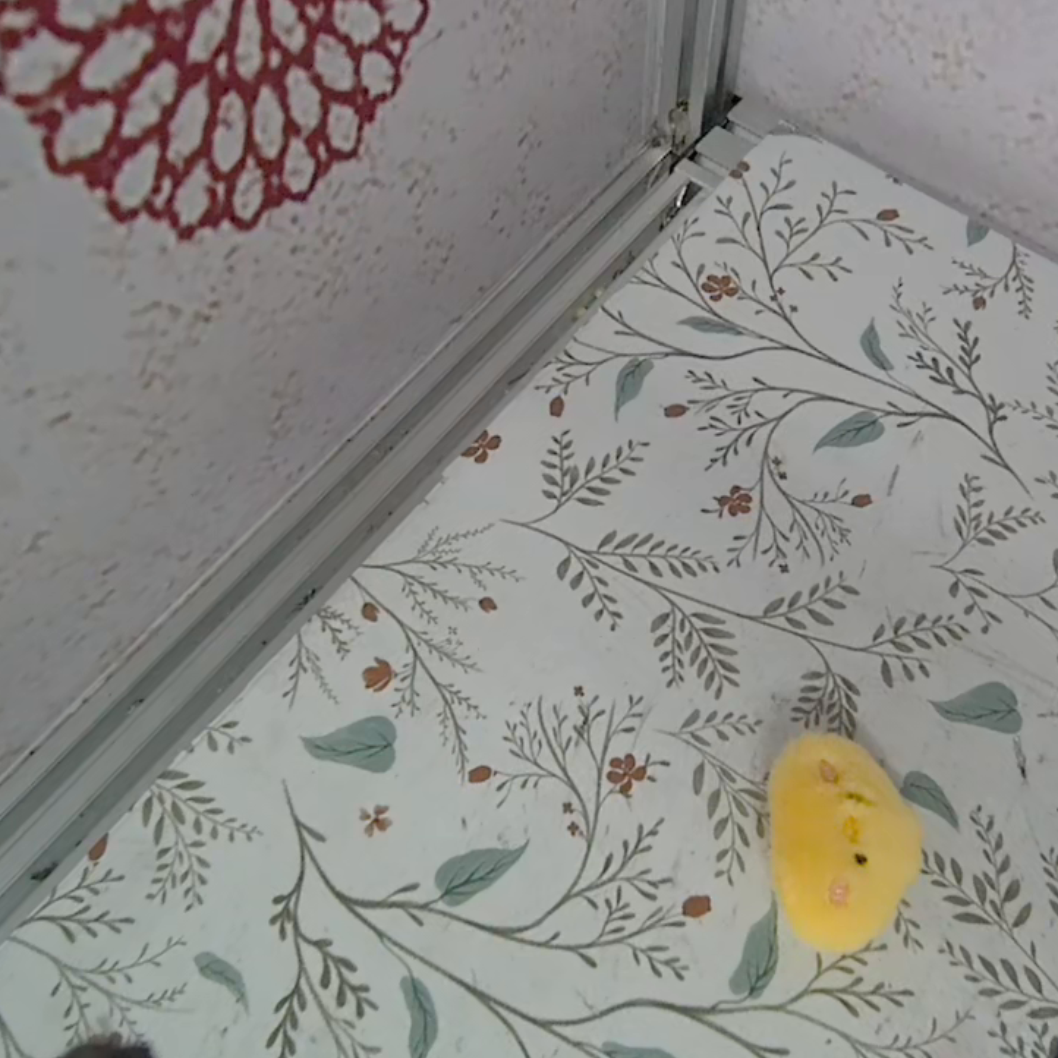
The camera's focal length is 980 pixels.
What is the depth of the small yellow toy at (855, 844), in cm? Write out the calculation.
Actual span ≈ 4.8 cm
Opposite edges: (770, 844), (922, 844)
Span in pixels = 922 - 770 = 152 px
Distance = focal length * actual span / span in pixels = 980 * 4.8 / 152 = 30.9 cm
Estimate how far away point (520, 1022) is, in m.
0.304
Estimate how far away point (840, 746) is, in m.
0.325
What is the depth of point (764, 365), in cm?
42.8
